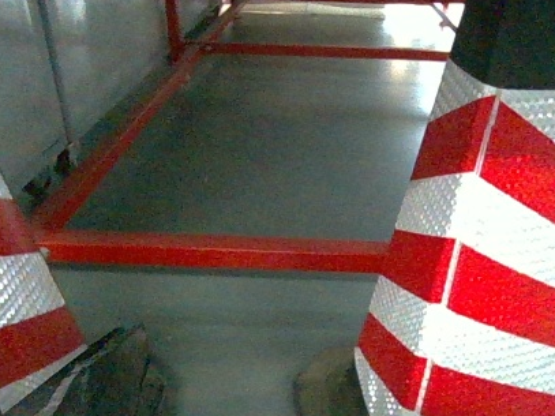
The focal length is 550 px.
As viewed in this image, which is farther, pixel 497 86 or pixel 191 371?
pixel 191 371

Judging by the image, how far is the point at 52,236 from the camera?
0.92 m

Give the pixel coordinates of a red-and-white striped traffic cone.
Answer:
(492, 246)

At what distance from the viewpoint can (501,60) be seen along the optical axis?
0.42m

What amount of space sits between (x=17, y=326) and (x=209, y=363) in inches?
14.33

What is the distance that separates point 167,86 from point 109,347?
5.395 feet

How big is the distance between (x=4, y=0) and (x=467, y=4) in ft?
3.11

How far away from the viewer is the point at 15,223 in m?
0.55

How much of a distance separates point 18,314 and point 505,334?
1.552 feet

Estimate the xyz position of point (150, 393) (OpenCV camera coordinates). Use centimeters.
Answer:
(-16.1, 23.8, 71.0)

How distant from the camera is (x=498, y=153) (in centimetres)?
44.2

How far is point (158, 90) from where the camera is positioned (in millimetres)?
1608

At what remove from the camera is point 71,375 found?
0.08 m

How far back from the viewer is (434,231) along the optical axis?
50.6 centimetres

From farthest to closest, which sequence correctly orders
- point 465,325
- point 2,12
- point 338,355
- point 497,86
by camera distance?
point 2,12 → point 338,355 → point 465,325 → point 497,86

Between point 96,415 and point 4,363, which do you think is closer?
point 96,415

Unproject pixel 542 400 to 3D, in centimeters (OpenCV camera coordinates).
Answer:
(28.0, 20.5, 55.3)

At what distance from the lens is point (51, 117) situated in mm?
1282
